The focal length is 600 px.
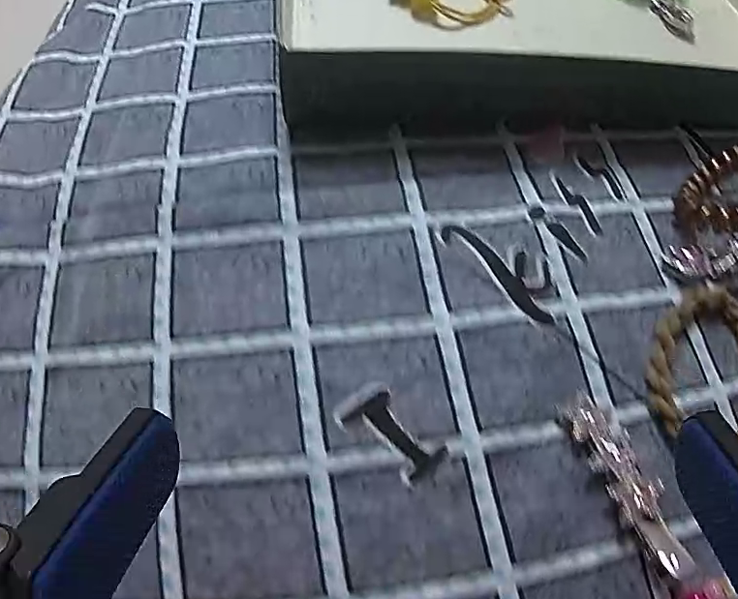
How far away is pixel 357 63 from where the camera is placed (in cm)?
19.8

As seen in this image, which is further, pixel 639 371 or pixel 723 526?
pixel 639 371

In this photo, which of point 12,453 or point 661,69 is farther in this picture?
point 661,69

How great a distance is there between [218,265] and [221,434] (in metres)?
0.057

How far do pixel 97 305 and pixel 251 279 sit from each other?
0.171ft

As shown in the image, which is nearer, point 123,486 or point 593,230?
point 123,486

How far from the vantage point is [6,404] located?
161 mm

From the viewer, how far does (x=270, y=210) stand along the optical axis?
202 mm

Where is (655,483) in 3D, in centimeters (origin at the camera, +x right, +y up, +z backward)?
(8.2, -5.6, -15.5)

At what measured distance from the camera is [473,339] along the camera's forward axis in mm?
179

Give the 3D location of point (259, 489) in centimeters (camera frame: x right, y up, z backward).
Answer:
(-3.0, -5.1, -15.4)

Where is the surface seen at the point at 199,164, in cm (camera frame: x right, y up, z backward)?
(-6.3, 4.9, -21.2)

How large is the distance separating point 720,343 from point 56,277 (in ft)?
0.746

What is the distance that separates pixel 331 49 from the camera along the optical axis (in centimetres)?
19.3

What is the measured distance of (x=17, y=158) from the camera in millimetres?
211

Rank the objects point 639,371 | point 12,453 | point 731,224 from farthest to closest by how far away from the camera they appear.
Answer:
point 731,224, point 639,371, point 12,453

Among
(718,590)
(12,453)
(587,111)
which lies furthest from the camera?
(587,111)

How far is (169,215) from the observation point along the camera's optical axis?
199mm

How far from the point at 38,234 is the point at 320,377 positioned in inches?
4.61

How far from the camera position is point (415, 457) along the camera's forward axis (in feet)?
0.525

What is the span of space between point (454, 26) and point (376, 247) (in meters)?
0.134

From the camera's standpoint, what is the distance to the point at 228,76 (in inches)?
9.39

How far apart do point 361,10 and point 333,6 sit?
0.015 m
